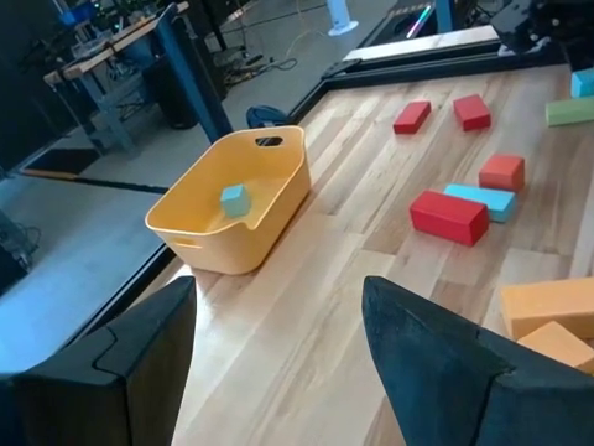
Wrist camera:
Q1. teleop here, will the yellow bin fit between the pads at 50 centimetres open?
(A) Yes
(B) No
A1. A

